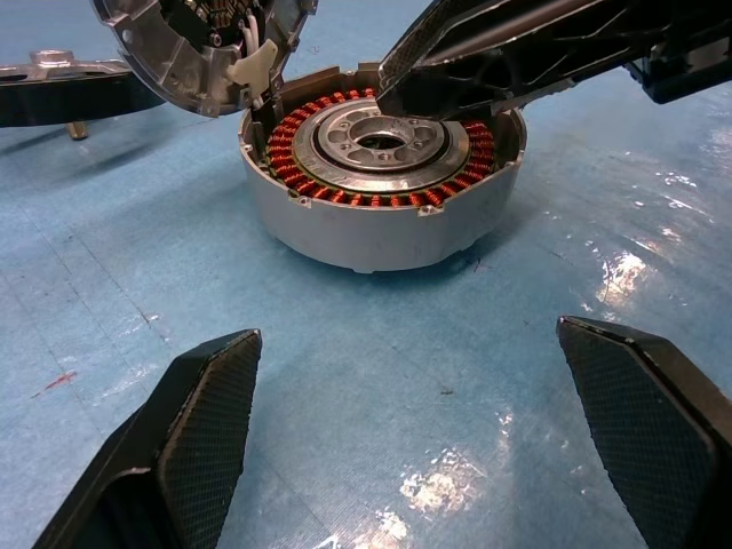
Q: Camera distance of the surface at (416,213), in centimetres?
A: 11.7 cm.
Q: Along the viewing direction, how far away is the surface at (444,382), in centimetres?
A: 11.8 cm.
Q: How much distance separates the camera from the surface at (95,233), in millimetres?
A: 149 mm.
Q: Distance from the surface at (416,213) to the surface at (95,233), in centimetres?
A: 10.9 cm.
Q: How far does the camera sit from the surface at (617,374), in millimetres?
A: 80 mm.
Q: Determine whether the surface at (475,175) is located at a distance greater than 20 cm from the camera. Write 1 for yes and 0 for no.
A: 0
